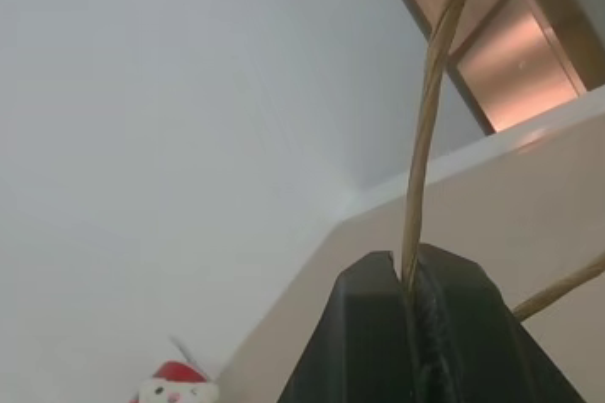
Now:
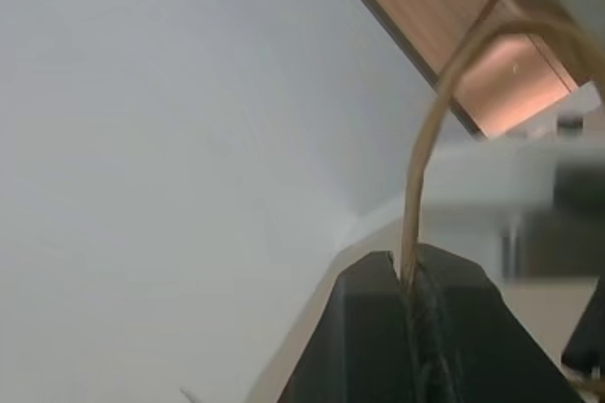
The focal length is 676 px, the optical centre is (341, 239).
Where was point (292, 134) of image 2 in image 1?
[304, 100]
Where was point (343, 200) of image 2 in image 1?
[347, 172]
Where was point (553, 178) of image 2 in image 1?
moved
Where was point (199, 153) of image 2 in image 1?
[211, 107]
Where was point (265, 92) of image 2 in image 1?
[282, 55]
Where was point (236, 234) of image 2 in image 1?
[240, 192]
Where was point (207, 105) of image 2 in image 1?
[225, 61]
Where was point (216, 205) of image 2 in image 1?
[223, 161]
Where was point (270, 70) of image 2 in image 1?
[290, 33]
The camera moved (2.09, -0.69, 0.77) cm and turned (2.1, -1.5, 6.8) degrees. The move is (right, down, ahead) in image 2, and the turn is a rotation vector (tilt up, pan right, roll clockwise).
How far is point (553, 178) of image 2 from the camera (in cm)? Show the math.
In image 1: it moved, so can't triangulate
Depth ≈ 11.7 cm
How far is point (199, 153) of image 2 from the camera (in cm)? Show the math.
In image 1: (211, 107)
Lens distortion: small
Without the rotation = (211, 107) rotated by (-2.1, 1.5, -6.8) degrees = (217, 148)
Shift in x = 217 - 199 = 18 px
Pixels from centre = 217 - 341 = -124 px
Depth = (focal length · move right - pixels from centre · move ahead) / shift = (676 · 2.09 - (-124) · 0.77) / 18 = (1412.84 - (-95.48)) / 18 = 1508.32 / 18 = 83.8 cm
